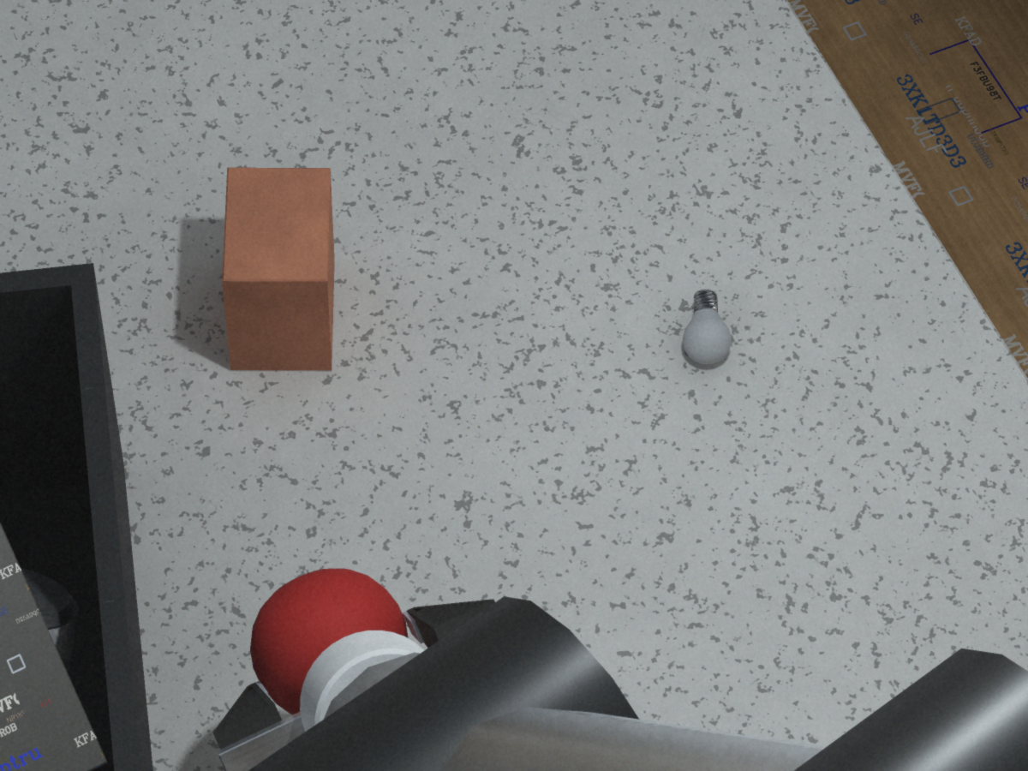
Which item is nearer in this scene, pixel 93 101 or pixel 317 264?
pixel 317 264

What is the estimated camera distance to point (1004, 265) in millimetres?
2555

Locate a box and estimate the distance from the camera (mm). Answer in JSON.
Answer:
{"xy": [278, 268], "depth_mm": 1603}

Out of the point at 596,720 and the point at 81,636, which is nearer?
the point at 596,720

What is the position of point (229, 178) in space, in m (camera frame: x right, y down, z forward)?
(-0.136, -0.099, 1.630)

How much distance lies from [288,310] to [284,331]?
0.02 metres

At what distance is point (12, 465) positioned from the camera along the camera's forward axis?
1604 mm

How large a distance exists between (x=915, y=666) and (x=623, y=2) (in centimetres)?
41.1

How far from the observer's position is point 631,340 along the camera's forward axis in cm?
167.9

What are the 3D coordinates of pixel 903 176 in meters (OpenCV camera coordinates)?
(0.296, -0.159, 2.597)

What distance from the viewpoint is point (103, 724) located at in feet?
5.11

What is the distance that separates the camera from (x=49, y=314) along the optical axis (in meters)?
1.50

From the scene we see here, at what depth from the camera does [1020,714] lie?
1035mm

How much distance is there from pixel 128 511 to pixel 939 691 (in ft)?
2.13

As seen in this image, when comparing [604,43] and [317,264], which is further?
[604,43]

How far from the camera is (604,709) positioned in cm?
119.4

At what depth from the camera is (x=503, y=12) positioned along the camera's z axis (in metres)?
1.79

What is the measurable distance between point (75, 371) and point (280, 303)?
4.64 inches
